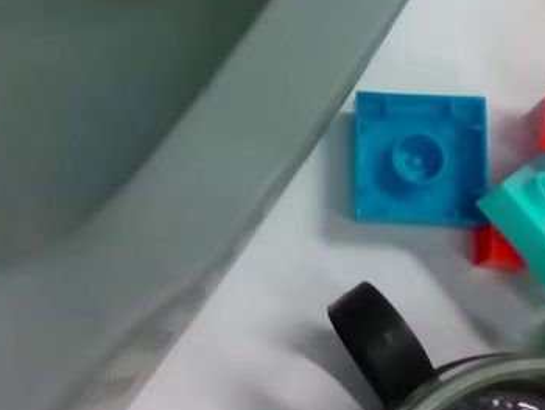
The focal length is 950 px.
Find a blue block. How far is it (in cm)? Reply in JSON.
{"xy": [421, 159], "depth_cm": 23.4}
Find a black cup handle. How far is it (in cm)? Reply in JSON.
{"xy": [380, 340], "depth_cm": 19.3}
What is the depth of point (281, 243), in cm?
23.6
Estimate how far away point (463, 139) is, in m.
0.233
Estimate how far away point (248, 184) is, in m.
0.082
